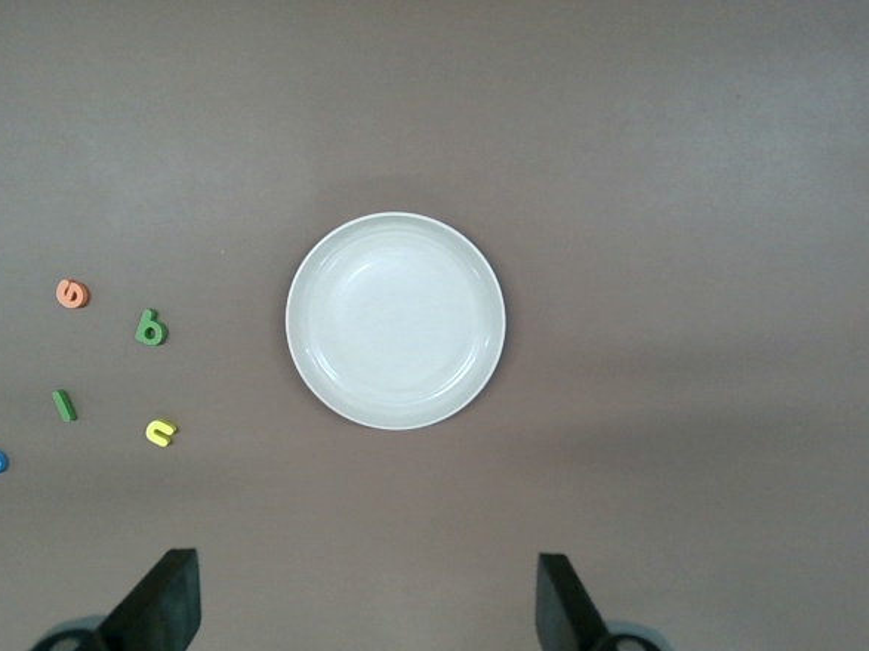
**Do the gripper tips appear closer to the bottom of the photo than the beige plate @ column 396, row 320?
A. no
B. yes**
B

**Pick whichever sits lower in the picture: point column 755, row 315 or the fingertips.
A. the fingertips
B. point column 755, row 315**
A

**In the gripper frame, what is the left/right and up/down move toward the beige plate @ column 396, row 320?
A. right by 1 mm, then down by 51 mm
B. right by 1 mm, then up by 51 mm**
B

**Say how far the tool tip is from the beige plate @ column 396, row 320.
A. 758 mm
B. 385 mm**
B

